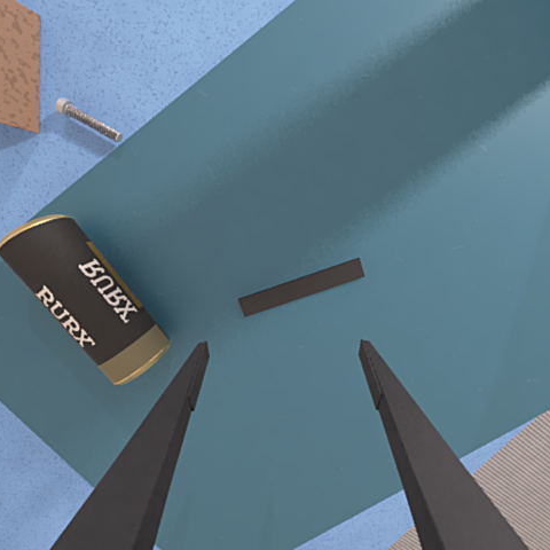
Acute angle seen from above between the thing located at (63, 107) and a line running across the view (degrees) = 29
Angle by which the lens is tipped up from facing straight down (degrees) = 13
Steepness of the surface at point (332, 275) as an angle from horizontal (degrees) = 1
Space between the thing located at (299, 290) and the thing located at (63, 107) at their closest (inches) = 6.2
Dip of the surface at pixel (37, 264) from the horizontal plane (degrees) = 10
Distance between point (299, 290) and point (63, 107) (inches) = 9.0
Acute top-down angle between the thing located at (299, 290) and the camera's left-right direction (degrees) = 19
